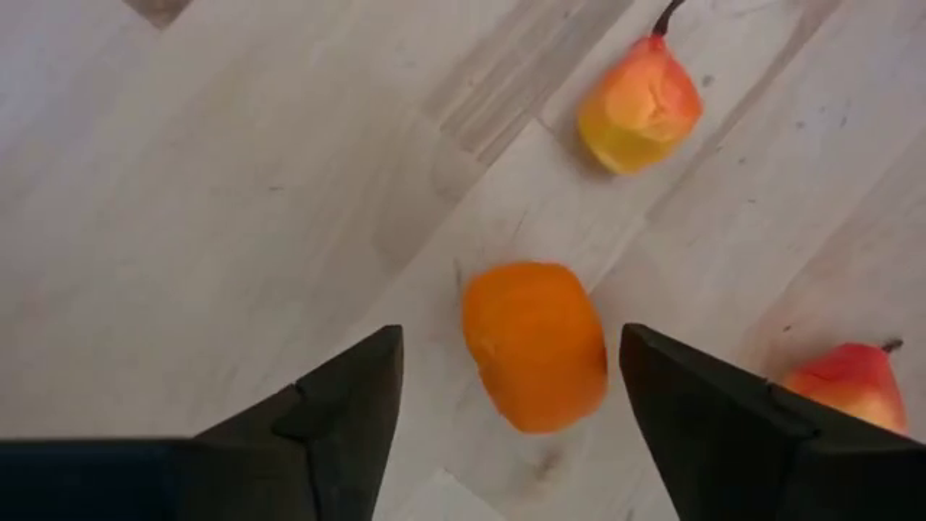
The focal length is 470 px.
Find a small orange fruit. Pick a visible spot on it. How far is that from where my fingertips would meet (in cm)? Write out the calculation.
Where the fingertips would meet: at (510, 342), depth ≈ 10.9 cm
Small orange fruit: at (531, 326), depth ≈ 10.6 cm
Ahead = object depth − fingertip depth = 10.6 − 10.9 = -0.3 cm
Right of the fingertips ≈ 0.5 cm
Down from the fingertips ≈ -0.4 cm
Total distance = √(ahead² + right² + down²) = √((-0.3)² + 0.5² + (-0.4)²) = 0.7 cm
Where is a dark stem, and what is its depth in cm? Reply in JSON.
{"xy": [660, 28], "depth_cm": 13.7}
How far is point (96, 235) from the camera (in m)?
0.13
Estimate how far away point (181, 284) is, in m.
0.13
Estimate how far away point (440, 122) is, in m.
0.14
